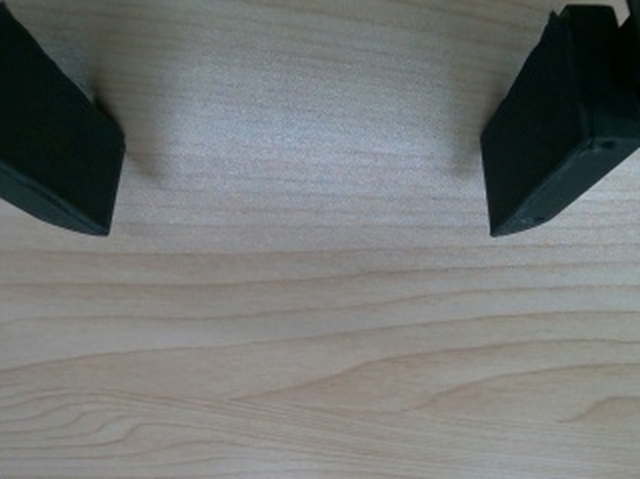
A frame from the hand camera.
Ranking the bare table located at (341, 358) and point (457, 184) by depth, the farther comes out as the bare table located at (341, 358).
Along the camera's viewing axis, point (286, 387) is 0.14 m out.
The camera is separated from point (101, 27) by 0.09 m.
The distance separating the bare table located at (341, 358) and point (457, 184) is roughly 0.06 m.
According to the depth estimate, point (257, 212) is 0.11 m from the camera.
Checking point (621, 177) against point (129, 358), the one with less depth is point (621, 177).
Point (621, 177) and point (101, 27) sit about 0.12 m from each other.
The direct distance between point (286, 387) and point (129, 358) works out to 0.05 m.
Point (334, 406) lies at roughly 0.14 m from the camera.
